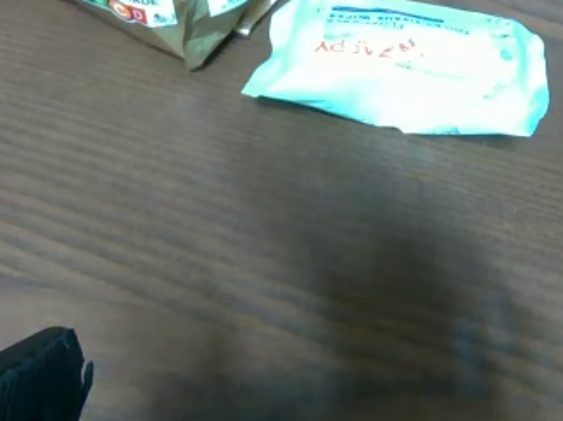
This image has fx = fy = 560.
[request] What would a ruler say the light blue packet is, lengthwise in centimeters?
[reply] 12.8
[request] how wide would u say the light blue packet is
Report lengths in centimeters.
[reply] 5.6
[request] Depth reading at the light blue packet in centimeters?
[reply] 23.4
